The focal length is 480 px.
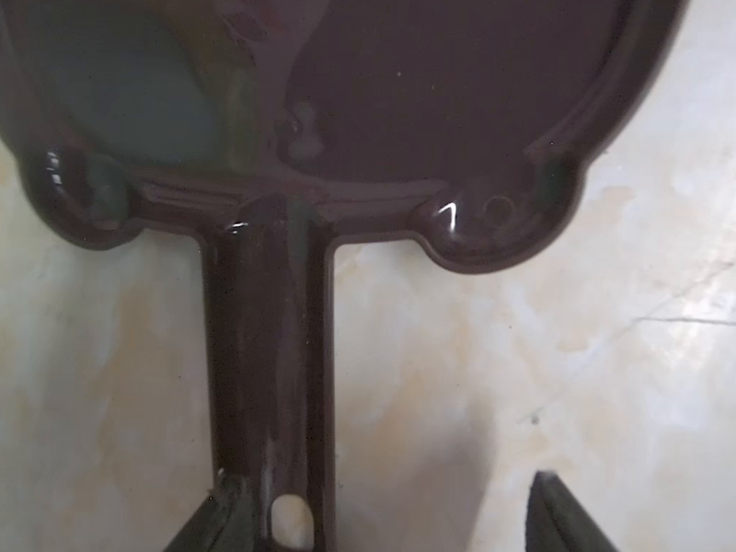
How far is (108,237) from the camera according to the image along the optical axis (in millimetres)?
122

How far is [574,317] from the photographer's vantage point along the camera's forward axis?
0.354 feet

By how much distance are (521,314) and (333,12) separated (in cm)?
7.6

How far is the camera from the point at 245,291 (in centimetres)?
11.7

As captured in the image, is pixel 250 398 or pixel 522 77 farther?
pixel 250 398

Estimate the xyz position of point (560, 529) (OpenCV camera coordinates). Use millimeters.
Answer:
(30, 36, 77)

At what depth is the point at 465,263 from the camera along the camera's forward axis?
0.108 m

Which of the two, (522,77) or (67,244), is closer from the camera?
(522,77)

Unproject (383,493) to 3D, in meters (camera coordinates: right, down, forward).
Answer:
(0.004, 0.050, 0.126)

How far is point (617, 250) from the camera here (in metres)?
0.103

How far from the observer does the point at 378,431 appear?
123mm

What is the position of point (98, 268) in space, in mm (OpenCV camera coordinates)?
(-72, -3, 131)

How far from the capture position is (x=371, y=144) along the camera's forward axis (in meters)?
0.107

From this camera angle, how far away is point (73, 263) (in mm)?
133

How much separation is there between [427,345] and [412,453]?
26 mm

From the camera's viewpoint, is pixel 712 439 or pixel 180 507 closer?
pixel 712 439

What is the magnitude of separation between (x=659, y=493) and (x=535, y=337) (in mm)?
43

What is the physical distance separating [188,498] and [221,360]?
0.137 ft

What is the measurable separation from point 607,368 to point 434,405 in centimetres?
4.0

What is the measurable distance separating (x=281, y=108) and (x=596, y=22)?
0.070 m

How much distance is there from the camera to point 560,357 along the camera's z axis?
11.0 cm
